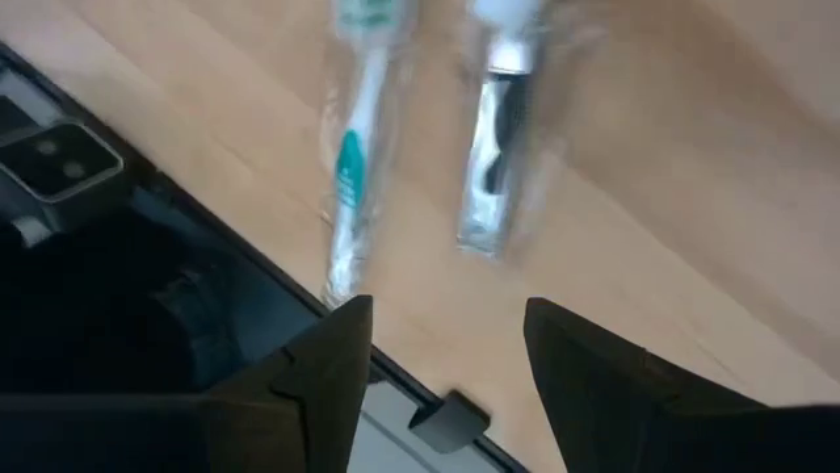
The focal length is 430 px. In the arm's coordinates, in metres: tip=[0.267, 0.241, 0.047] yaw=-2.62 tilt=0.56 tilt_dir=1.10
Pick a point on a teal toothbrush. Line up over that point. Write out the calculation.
Teal toothbrush: pixel (349, 184)
Going straight down, the gripper lands at: (521, 207)
Gap right in the picture ≈ -0.065 m
Gap up in the picture ≈ -0.002 m
Picture right, in the arm's axes = (cos(yaw), sin(yaw)) = (cos(-2.62), sin(-2.62)) = (-0.867, -0.498)
Picture up, in the arm's axes = (-sin(yaw), cos(yaw)) = (0.498, -0.867)
Move = gap right × picture right + gap up × picture up = -0.065 × (-0.867, -0.498) + (-0.002) × (0.498, -0.867) = (0.055, 0.034) m
Target = tip + move = (0.267, 0.241) + (0.055, 0.034) = (0.322, 0.275) m
Distance to move = √(0.055² + 0.034²) = 0.065 m
Lined up to begin with (within 0.02 m)? 0.065 ≥ 0.02, so no
